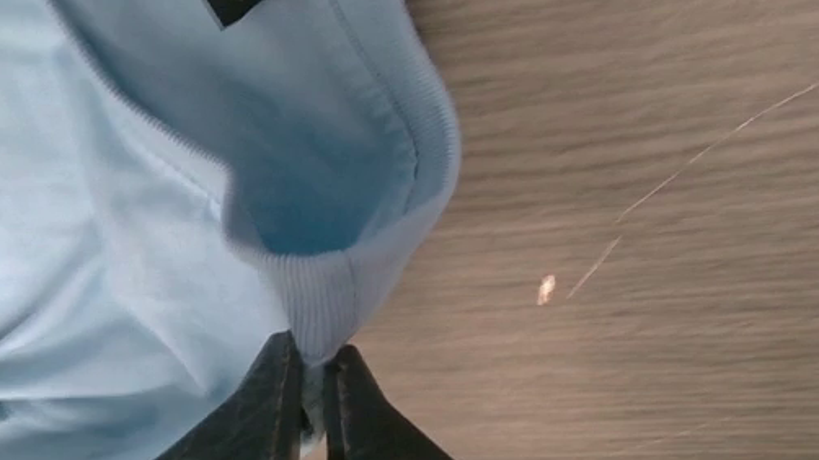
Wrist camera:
1. Would the hand remain short of the T-shirt located at <48, 131> following a 3.2 cm forward move along its axis?
A. Yes
B. No
A
2. In order to align with the T-shirt located at <48, 131>, should the arm translate left or right?
A. left
B. right
A
